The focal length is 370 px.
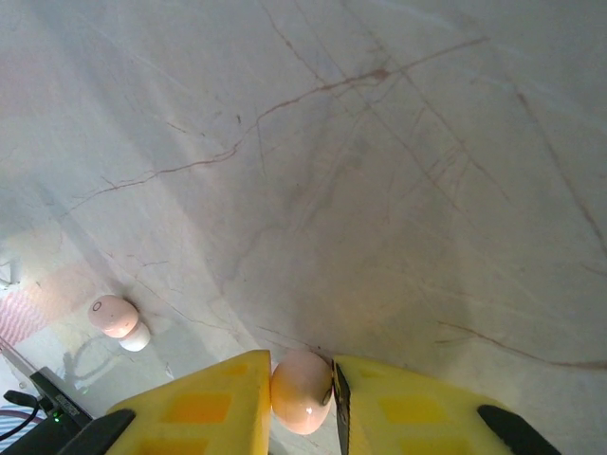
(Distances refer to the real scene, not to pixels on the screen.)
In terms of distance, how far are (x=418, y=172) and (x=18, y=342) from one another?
53.3 centimetres

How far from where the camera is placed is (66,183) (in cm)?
14.1

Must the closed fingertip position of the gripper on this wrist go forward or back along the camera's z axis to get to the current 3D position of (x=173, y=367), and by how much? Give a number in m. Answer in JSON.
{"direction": "forward", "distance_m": 0.070}

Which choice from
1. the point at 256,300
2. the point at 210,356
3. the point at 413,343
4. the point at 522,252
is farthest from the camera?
the point at 210,356

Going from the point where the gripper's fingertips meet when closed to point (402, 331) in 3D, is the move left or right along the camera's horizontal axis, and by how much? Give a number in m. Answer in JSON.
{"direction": "right", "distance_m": 0.019}

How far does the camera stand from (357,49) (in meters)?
0.055

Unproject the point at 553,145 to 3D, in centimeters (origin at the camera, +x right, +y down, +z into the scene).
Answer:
(3.2, -1.0, 4.6)

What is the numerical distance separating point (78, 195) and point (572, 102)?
5.89 inches

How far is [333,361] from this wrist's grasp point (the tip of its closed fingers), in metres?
0.010

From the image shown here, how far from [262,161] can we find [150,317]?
0.104 m

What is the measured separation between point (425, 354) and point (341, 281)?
0.072ft

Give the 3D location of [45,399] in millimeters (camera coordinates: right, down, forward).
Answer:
(-291, 197, 425)

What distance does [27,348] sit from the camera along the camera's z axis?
40.7 cm

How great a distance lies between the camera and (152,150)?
3.83 inches

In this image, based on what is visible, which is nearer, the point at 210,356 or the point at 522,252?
the point at 522,252

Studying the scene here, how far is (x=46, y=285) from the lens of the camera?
23.0 centimetres

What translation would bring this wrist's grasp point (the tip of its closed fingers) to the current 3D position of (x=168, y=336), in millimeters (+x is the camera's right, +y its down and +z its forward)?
(-54, 8, 56)

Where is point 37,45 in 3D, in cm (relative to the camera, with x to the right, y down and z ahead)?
(-7.6, -5.4, 10.7)

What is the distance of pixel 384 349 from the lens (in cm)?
8.0

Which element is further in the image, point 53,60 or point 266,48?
point 53,60

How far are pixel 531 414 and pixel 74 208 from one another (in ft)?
0.524

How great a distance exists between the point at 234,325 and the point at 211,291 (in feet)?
0.041

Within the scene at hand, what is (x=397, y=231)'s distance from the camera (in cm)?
6.5

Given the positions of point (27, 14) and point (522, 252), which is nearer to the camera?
point (522, 252)

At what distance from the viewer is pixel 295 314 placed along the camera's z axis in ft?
0.304

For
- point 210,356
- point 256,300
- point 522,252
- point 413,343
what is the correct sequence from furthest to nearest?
point 210,356
point 256,300
point 413,343
point 522,252

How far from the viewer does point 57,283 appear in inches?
8.43
